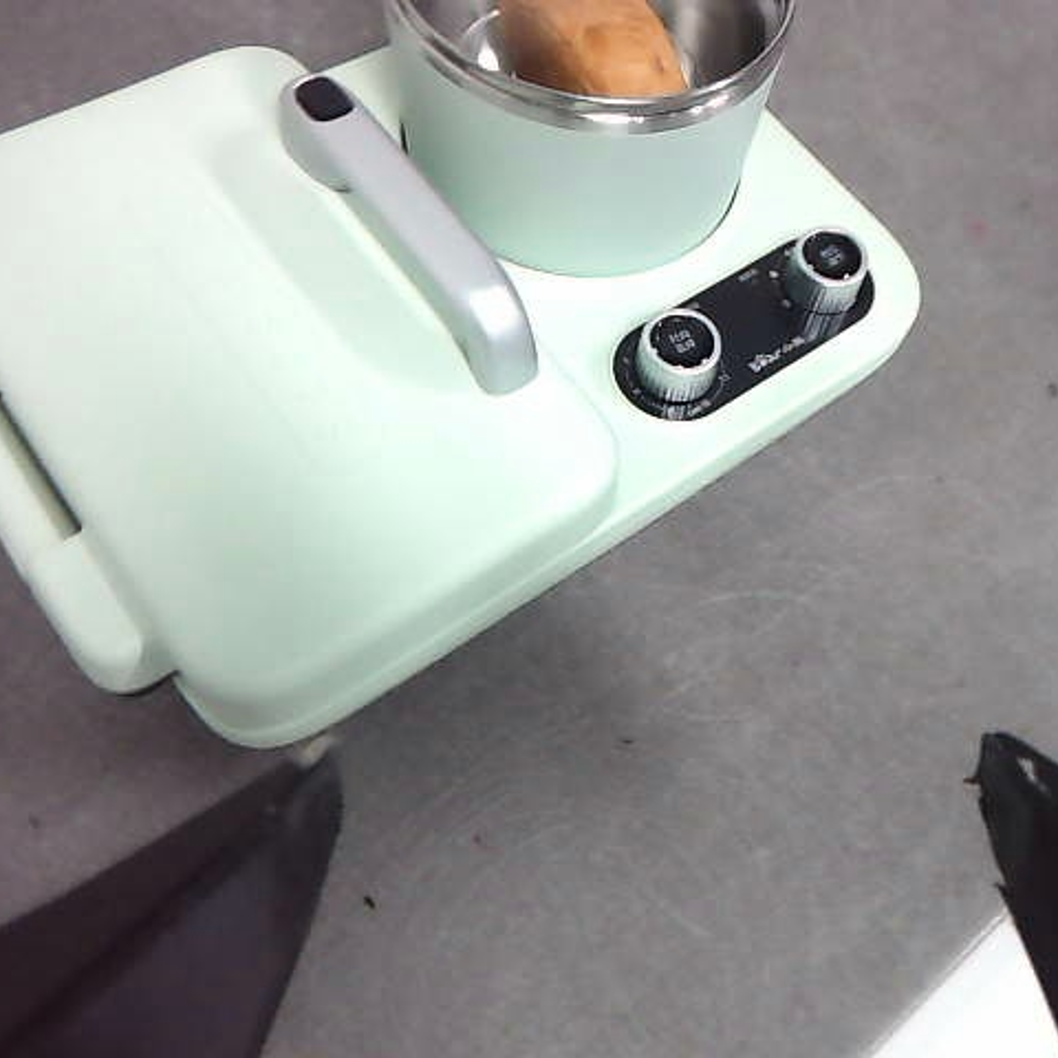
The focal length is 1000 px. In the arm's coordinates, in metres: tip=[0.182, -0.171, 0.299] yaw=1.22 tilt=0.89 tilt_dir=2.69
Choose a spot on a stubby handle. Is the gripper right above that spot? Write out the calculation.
Stubby handle: pixel (333, 137)
Where the gripper would land: (582, 996)
Offset right in the picture ≈ -0.101 m
Offset up in the picture ≈ 0.260 m
Picture right, in the arm's axes = (cos(yaw), sin(yaw)) = (cos(1.22), sin(1.22)) = (0.344, 0.939)
Picture up, in the arm's axes = (-sin(yaw), cos(yaw)) = (-0.939, 0.344)
Move = offset right * picture right + offset up * picture up = -0.101 * (0.344, 0.939) + 0.260 * (-0.939, 0.344) = (-0.279, -0.005) m
Target = tip + move = (0.182, -0.171) + (-0.279, -0.005) = (-0.097, -0.176) m
Distance to move = sqrt((-0.279)^2 + (-0.005)^2) = 0.279 m
Lined up (within 0.02 m)? 0.279 >= 0.02, so no
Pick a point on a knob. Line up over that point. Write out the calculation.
Knob: pixel (682, 347)
Where the gripper would land: (582, 996)
Offset right in the picture ≈ 0.029 m
Offset up in the picture ≈ 0.226 m
Picture right, in the arm's axes = (cos(yaw), sin(yaw)) = (cos(1.22), sin(1.22)) = (0.344, 0.939)
Picture up, in the arm's axes = (-sin(yaw), cos(yaw)) = (-0.939, 0.344)
Move = offset right * picture right + offset up * picture up = 0.029 * (0.344, 0.939) + 0.226 * (-0.939, 0.344) = (-0.202, 0.105) m
Target = tip + move = (0.182, -0.171) + (-0.202, 0.105) = (-0.020, -0.066) m
Distance to move = sqrt((-0.202)^2 + 0.105^2) = 0.228 m
Lined up already (within 0.02 m)? 0.228 >= 0.02, so no
